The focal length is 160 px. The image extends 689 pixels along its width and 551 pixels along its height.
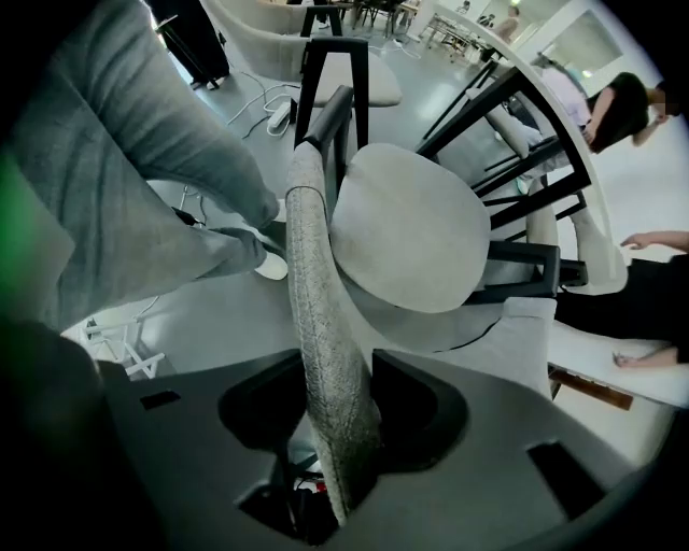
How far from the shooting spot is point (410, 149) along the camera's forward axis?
794 millimetres

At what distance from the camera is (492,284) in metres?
0.811

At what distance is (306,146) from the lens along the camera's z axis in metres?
0.125

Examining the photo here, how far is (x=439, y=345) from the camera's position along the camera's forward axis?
0.782 m

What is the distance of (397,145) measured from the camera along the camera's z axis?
2.580 ft

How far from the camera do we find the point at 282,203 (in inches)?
26.40

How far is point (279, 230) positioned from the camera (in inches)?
27.65

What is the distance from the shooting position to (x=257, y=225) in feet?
1.967
